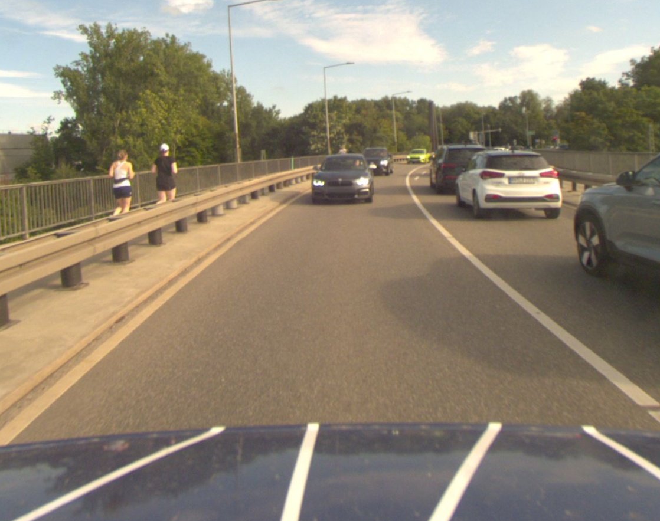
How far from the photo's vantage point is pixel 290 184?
2229 cm

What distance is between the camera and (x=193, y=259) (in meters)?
8.12

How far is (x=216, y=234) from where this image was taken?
1040cm

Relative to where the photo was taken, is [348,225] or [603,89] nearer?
[348,225]

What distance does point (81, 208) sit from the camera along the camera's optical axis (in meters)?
11.4

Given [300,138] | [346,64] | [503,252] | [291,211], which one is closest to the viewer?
[503,252]

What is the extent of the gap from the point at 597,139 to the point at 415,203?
64.4 m

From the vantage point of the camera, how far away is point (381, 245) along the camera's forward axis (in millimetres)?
9406

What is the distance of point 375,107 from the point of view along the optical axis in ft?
235

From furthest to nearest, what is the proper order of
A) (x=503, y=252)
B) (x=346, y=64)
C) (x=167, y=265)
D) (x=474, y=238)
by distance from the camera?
(x=346, y=64)
(x=474, y=238)
(x=503, y=252)
(x=167, y=265)

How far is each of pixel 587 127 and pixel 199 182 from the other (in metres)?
68.2

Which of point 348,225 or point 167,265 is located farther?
point 348,225

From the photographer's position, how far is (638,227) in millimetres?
5322

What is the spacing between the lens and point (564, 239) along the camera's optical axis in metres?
9.85

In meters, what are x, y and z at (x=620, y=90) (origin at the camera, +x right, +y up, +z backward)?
(41.95, 24.49, -76.06)

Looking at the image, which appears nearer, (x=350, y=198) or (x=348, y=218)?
(x=348, y=218)

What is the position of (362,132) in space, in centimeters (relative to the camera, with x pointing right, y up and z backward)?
(414, 1654, -6806)

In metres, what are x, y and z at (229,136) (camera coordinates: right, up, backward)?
(-14.27, 17.25, -73.32)

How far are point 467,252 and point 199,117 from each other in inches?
2850

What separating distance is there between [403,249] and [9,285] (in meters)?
6.16

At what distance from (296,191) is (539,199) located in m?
10.6

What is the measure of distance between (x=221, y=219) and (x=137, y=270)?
5.01 m

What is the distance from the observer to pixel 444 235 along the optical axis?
1029 centimetres
